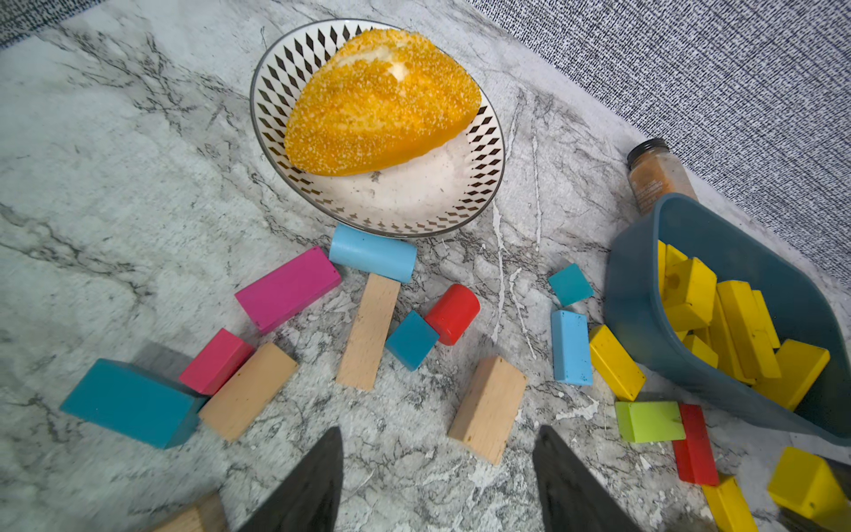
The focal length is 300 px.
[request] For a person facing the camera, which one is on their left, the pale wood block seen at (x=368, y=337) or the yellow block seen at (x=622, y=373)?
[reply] the yellow block
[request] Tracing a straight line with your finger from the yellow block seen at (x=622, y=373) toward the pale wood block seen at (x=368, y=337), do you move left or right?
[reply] left
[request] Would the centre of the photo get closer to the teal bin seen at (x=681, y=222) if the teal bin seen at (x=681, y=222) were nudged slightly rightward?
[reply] no
